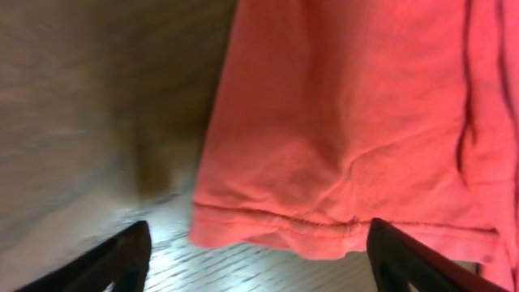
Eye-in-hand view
Say the move that gets the fingers lined up with the cloth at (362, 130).
A. right by 5.2 centimetres, then down by 2.4 centimetres
B. left by 5.2 centimetres, then up by 2.4 centimetres
C. left by 5.2 centimetres, then down by 2.4 centimetres
D. right by 5.2 centimetres, then up by 2.4 centimetres
D
